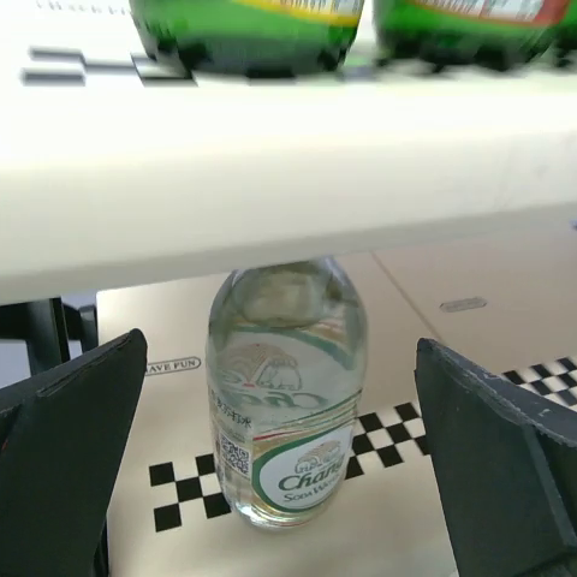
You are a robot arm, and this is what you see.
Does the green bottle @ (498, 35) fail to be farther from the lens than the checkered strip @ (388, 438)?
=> Yes
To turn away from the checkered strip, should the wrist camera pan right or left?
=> Left
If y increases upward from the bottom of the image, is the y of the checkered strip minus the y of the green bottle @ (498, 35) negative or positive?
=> Negative
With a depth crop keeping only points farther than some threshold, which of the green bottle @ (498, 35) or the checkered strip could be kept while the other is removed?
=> The checkered strip
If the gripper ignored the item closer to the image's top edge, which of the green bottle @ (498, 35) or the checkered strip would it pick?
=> The checkered strip
